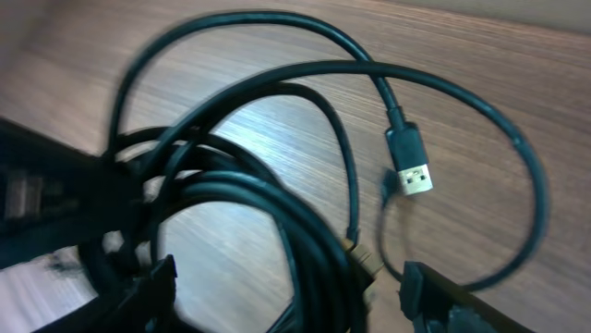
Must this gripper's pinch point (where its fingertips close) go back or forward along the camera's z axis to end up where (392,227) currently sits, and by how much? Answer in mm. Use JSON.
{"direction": "forward", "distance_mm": 212}

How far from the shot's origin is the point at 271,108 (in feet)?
1.321

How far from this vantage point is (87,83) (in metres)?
0.559

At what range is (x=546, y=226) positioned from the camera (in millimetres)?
265

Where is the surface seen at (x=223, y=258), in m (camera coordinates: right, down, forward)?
(-0.082, 0.110, 0.357)

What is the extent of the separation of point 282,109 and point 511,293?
30.9cm

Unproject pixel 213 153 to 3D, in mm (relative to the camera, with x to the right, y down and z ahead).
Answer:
(-28, -5, 108)

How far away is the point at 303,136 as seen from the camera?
37.3 centimetres

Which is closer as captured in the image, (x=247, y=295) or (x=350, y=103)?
(x=247, y=295)

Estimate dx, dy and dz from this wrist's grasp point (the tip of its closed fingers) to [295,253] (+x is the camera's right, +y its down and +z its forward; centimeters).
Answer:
(0.1, -0.6, 0.3)

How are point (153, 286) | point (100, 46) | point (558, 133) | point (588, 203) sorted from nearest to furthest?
1. point (153, 286)
2. point (588, 203)
3. point (558, 133)
4. point (100, 46)

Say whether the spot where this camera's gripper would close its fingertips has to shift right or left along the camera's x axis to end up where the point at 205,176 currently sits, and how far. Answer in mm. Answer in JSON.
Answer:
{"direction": "left", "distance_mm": 31}

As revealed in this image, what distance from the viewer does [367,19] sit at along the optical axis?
39.6 cm

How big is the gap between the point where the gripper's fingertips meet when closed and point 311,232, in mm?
15

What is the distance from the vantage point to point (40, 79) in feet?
2.024

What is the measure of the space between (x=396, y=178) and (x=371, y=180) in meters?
0.026

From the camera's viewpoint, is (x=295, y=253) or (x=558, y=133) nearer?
(x=295, y=253)

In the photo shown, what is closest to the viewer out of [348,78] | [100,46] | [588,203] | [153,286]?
[153,286]

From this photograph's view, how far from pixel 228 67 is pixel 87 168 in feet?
1.264

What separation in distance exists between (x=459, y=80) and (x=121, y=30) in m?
0.598

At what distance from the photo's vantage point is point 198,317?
344mm

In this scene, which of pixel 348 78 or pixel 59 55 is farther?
pixel 59 55

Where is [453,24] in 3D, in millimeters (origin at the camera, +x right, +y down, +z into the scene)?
(192, -168, 353)

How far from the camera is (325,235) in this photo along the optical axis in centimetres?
9.4

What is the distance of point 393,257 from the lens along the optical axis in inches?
11.72

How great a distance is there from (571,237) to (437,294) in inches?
10.84

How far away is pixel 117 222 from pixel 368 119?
0.981ft
